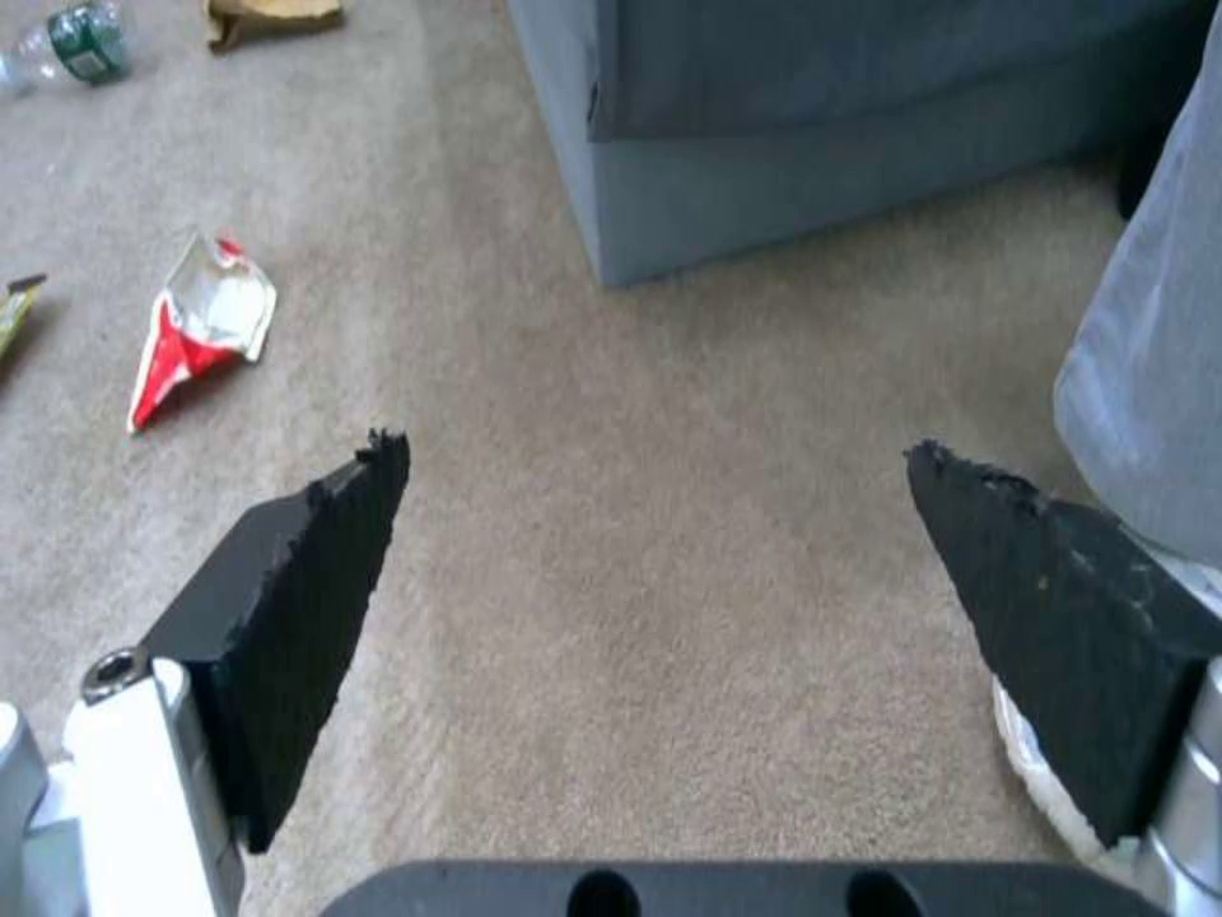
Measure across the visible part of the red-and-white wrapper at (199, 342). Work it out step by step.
Actual span ≈ 10.3 cm
Opposite edges: (149, 328), (259, 359)
Span in pixels = √((259 - 149)² + (359 - 328)²) = 114 px
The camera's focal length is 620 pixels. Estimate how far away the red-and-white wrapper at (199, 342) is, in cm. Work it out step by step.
Depth = focal length × actual span / span in pixels = 620 × 10.3 / 114 = 56.0 cm
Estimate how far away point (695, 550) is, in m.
0.428
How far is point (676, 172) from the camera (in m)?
0.492
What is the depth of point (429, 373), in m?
0.526
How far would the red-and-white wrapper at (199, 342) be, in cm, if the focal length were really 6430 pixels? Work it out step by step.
Depth = focal length × actual span / span in pixels = 6430 × 10.3 / 114 = 581.0 cm
